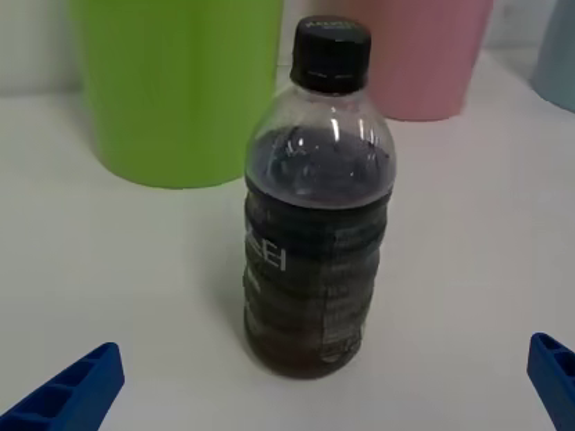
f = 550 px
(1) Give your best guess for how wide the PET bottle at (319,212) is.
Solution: Best guess: 0.06 m.
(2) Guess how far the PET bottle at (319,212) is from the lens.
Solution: Estimated at 0.23 m.
